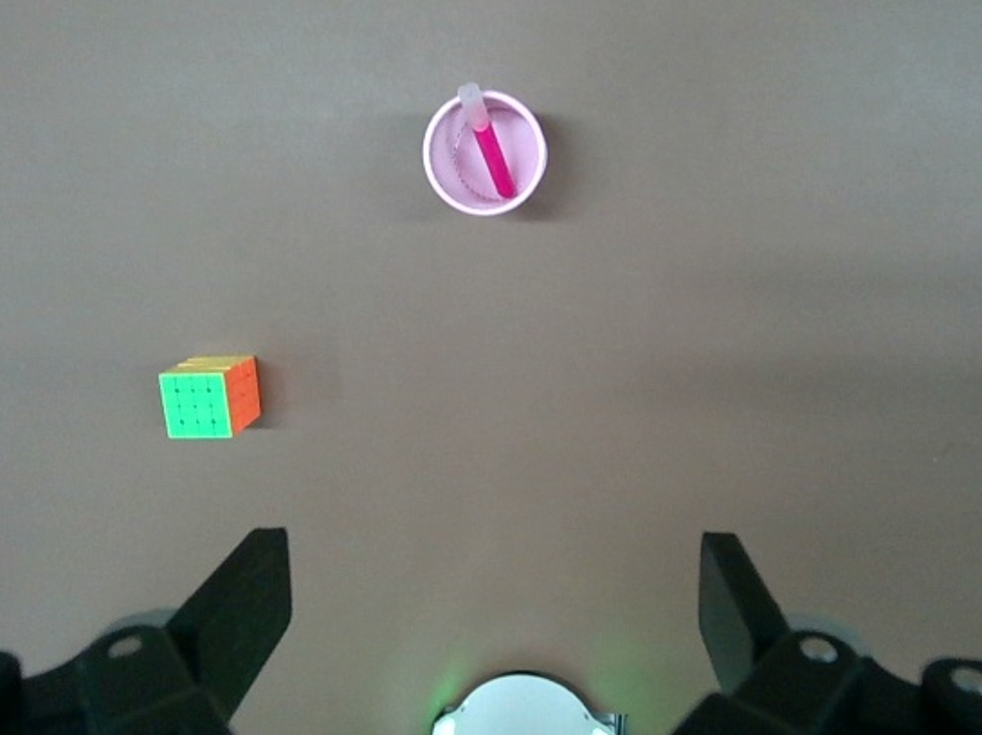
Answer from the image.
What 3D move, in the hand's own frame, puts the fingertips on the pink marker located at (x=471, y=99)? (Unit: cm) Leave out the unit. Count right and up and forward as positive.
[-3.8, 18.2, 34.9]

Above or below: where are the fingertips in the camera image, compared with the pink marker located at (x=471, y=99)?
Below

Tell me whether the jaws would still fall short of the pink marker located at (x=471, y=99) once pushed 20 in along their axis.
No

